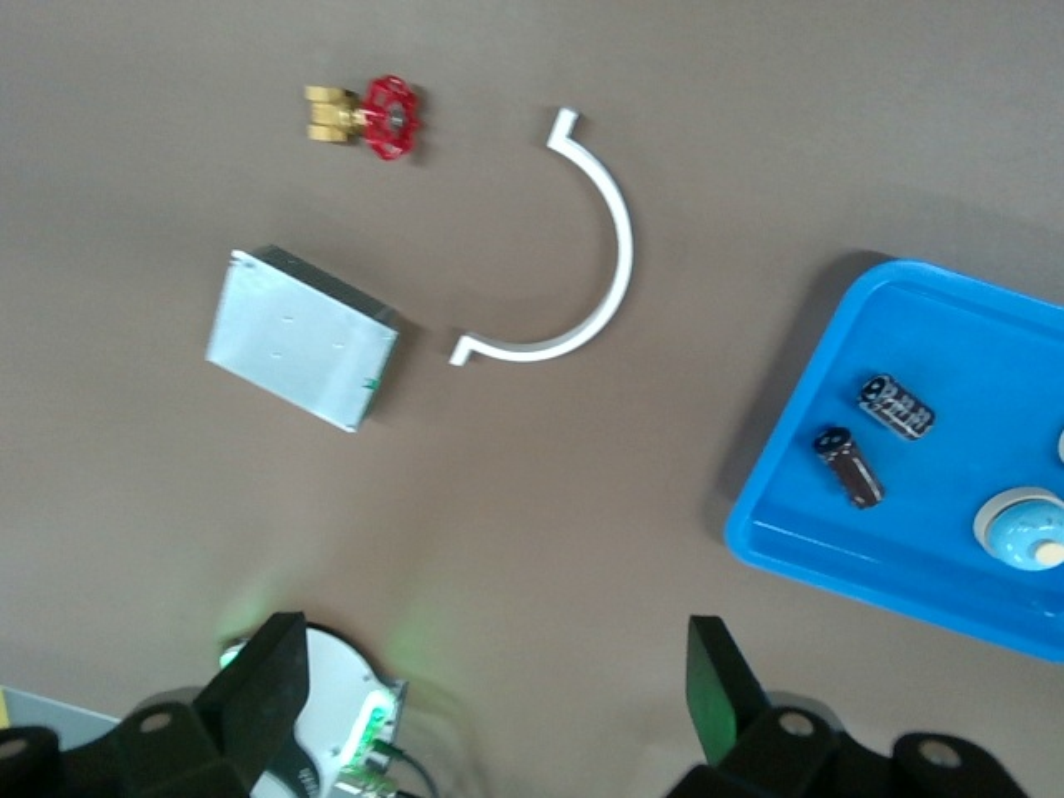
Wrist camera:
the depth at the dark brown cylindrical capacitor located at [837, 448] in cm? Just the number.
48

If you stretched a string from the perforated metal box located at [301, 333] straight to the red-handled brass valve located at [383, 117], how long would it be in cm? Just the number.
17

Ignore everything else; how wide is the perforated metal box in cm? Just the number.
13

